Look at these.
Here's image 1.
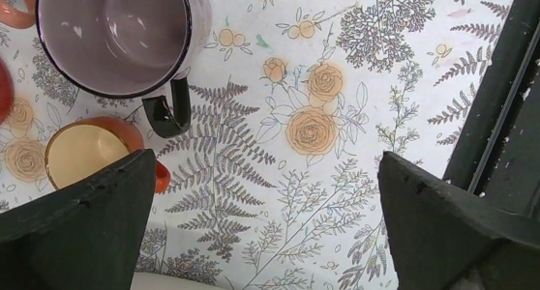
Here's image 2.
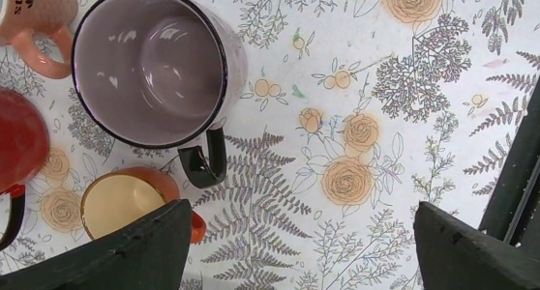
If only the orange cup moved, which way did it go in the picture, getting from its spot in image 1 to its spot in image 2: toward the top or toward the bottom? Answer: toward the bottom
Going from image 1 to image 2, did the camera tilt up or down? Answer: up
